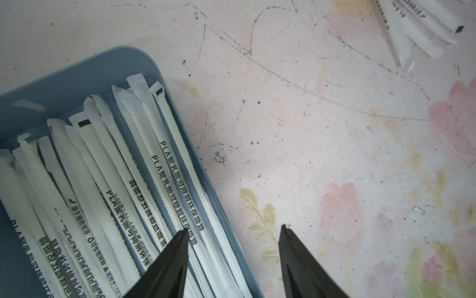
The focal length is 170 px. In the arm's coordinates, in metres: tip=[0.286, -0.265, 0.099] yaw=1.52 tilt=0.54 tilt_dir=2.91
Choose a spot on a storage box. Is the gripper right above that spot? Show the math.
Storage box: at (103, 67)
Spot straight below the gripper: (227, 202)
Error right in the picture ~ -0.103 m
Error up in the picture ~ 0.114 m
Picture right, in the arm's axes = (cos(yaw), sin(yaw)) = (cos(1.52), sin(1.52)) = (0.051, 0.999)
Picture up, in the arm's axes = (-sin(yaw), cos(yaw)) = (-0.999, 0.051)
Move = error right * picture right + error up * picture up = -0.103 * (0.051, 0.999) + 0.114 * (-0.999, 0.051) = (-0.119, -0.097) m
New position = tip + move = (0.286, -0.265) + (-0.119, -0.097) = (0.167, -0.362) m
Distance to move = sqrt((-0.119)**2 + (-0.097)**2) = 0.154 m
Lined up (within 0.02 m)? 0.154 >= 0.02, so no
